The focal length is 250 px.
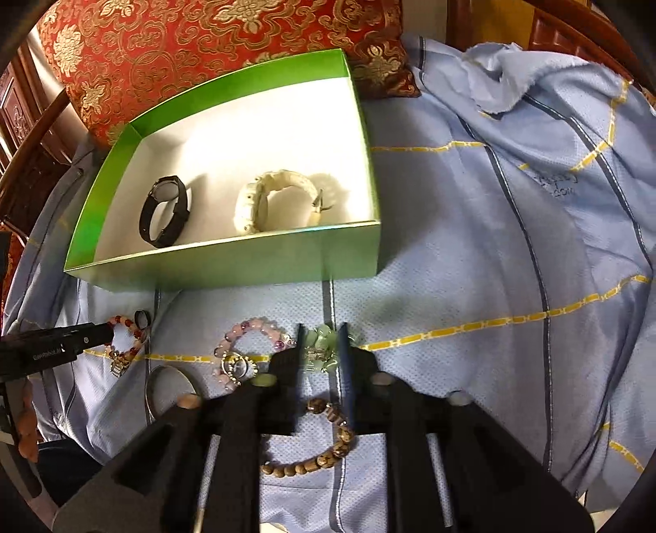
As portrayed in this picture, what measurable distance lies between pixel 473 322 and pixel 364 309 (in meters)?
0.074

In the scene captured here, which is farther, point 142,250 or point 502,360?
point 142,250

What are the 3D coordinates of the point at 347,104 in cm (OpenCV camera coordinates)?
(2.3, -16.3, 21.4)

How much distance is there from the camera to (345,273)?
0.533 feet

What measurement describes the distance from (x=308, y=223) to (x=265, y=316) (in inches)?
2.83

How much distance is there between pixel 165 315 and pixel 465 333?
0.774 feet

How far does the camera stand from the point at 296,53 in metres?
0.178

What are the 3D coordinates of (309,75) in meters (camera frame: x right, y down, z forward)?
(-0.015, -0.196, 0.204)

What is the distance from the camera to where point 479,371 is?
12.7cm

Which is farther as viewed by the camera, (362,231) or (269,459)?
(269,459)

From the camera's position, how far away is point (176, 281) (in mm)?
171

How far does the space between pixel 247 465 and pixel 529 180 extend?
0.861 feet

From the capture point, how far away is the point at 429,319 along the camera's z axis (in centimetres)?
15.0

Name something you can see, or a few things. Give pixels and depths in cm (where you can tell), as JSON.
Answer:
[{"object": "pink bead bracelet", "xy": [250, 351]}, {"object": "pale green bead bracelet", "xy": [324, 349]}, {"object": "brown bead bracelet", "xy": [316, 443]}, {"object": "black watch", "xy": [164, 211], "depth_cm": 23.0}, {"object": "green box", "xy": [230, 267], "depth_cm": 14.6}, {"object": "white watch", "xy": [275, 201], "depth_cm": 20.3}]

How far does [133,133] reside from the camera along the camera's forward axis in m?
0.223

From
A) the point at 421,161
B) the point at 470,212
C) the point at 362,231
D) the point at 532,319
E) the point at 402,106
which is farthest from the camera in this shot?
the point at 402,106

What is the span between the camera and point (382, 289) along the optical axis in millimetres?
165

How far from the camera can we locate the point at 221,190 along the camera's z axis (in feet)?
0.728
